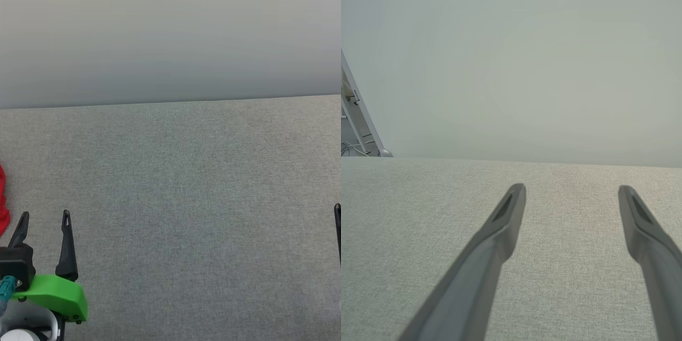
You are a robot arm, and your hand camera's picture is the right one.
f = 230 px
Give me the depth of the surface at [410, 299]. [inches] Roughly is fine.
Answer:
10 in.
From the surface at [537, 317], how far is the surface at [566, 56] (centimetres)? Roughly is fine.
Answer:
53 cm.
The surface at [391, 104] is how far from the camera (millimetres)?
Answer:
821 mm.
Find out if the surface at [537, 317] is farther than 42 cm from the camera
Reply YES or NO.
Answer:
NO.
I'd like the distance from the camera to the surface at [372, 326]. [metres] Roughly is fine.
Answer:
0.25 m.
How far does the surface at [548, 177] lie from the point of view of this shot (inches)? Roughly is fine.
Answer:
17 in.
